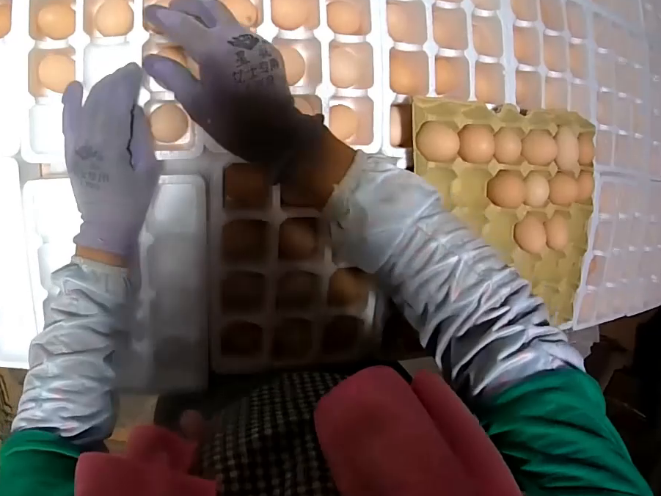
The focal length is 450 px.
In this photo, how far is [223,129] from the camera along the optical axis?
304mm

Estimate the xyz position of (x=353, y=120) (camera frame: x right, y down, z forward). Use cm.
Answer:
(3.0, -14.1, 49.8)

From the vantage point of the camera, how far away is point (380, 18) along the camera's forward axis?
42.7 cm

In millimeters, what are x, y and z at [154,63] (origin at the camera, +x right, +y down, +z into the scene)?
(-128, -141, 302)

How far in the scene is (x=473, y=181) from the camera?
1.580 feet

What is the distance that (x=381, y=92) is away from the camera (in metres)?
0.452

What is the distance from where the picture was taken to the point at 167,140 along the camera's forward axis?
0.422m

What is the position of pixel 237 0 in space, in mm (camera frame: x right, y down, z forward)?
(-83, -257, 412)

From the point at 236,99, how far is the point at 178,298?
0.832ft

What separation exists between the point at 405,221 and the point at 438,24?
0.286 metres

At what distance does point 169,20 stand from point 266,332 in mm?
335

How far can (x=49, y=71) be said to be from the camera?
1.175 feet

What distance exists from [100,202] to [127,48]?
15.2 centimetres

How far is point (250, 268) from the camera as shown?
46.5cm

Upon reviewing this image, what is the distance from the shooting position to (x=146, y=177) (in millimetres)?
368

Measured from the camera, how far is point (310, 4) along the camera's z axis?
43.8cm
